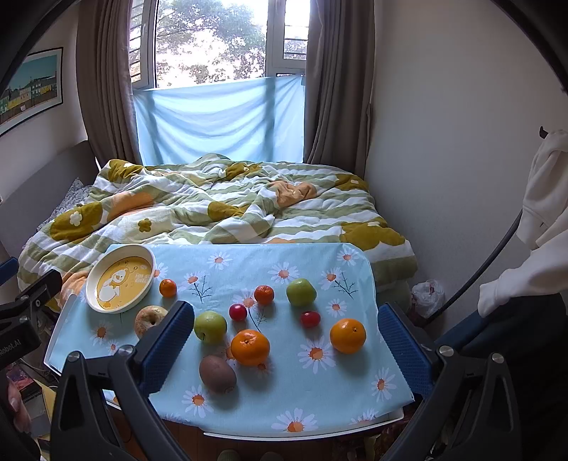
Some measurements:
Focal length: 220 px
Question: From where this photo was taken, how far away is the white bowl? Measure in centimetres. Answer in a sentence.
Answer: Measured from the camera, the white bowl is 44.0 centimetres away.

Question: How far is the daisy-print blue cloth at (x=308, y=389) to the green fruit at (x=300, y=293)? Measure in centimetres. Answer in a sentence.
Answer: The Euclidean distance from the daisy-print blue cloth at (x=308, y=389) to the green fruit at (x=300, y=293) measures 16.3 centimetres.

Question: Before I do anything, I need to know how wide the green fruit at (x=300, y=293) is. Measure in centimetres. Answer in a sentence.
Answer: The green fruit at (x=300, y=293) measures 4.8 centimetres across.

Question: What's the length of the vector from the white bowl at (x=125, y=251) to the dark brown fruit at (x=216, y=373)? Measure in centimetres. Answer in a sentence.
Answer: The straight-line distance between the white bowl at (x=125, y=251) and the dark brown fruit at (x=216, y=373) is 39.0 centimetres.

